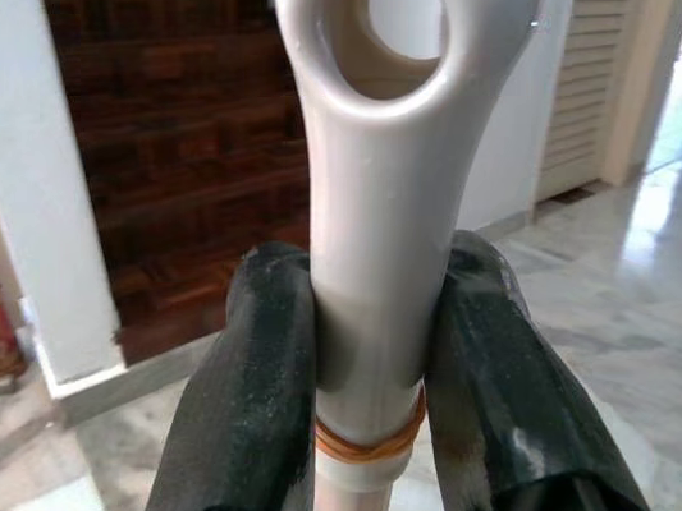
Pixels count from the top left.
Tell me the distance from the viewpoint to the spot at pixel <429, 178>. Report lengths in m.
Close to 0.064 meters.

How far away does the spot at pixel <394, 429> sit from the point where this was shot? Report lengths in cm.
The camera is 9.9 centimeters from the spot at pixel <394, 429>.

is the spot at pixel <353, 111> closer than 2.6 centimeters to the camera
No.

